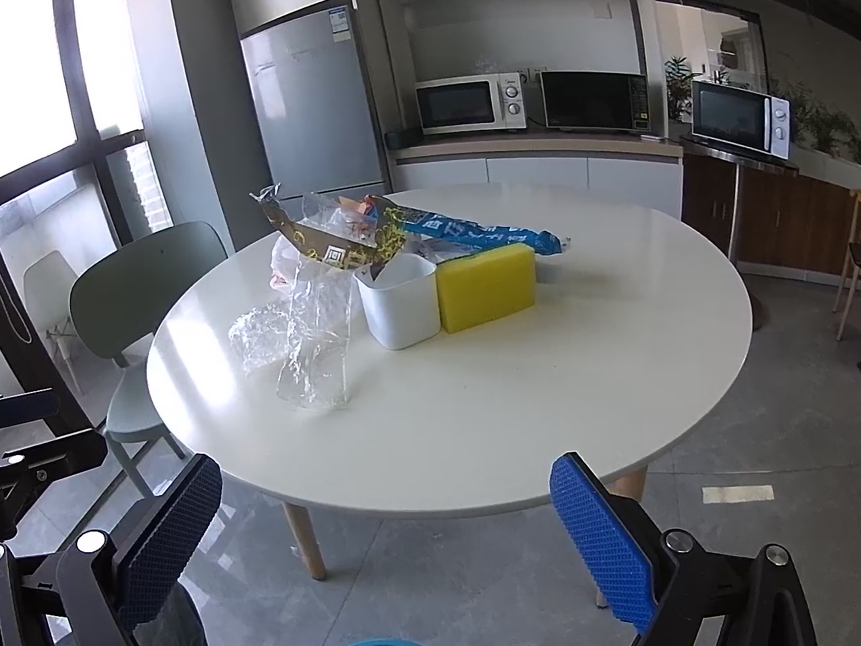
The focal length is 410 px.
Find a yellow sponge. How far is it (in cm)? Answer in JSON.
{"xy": [489, 285], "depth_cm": 33.8}
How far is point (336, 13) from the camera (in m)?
1.155
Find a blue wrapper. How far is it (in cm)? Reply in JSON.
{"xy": [419, 222], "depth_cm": 41.4}
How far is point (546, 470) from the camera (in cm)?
20.6
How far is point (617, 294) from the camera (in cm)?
34.6
